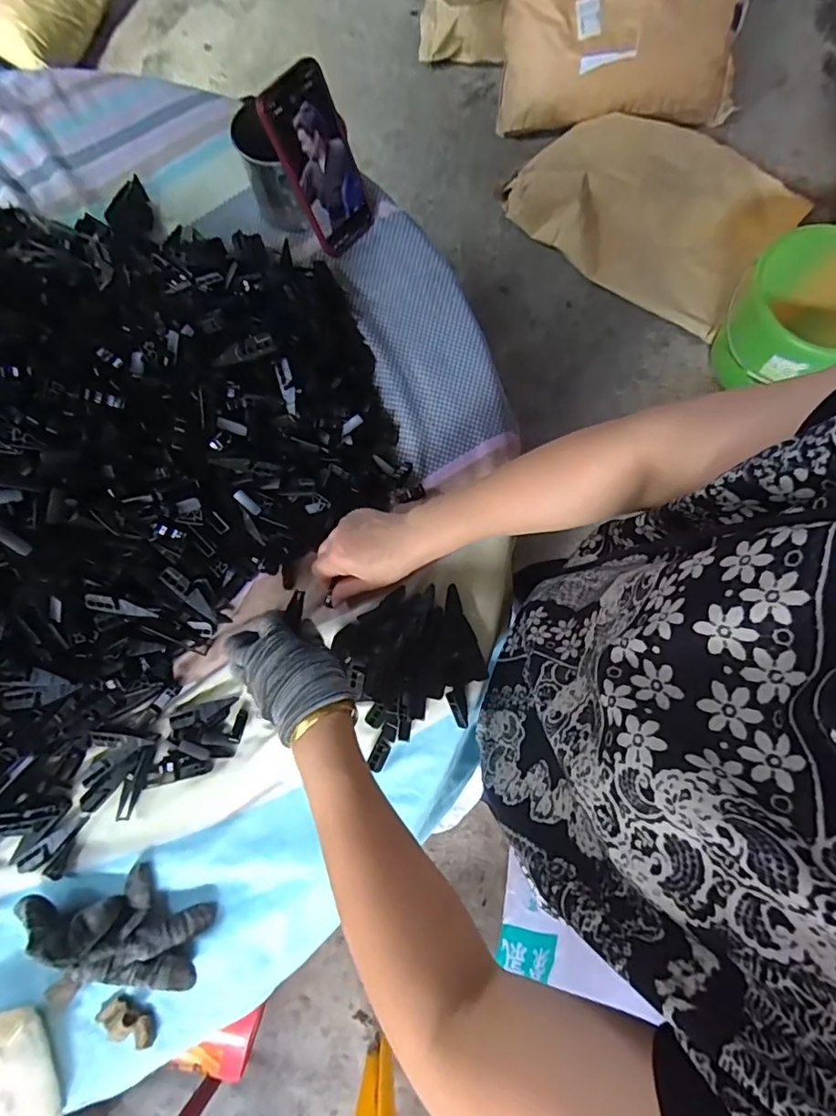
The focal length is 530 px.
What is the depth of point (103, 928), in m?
0.438
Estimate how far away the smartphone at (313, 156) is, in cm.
55.8
